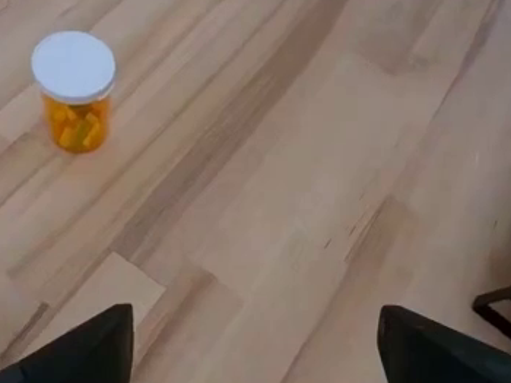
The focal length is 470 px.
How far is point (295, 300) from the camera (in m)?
0.320
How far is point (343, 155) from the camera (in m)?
0.368
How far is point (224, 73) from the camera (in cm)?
36.9
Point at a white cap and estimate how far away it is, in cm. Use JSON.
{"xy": [73, 59], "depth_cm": 26.5}
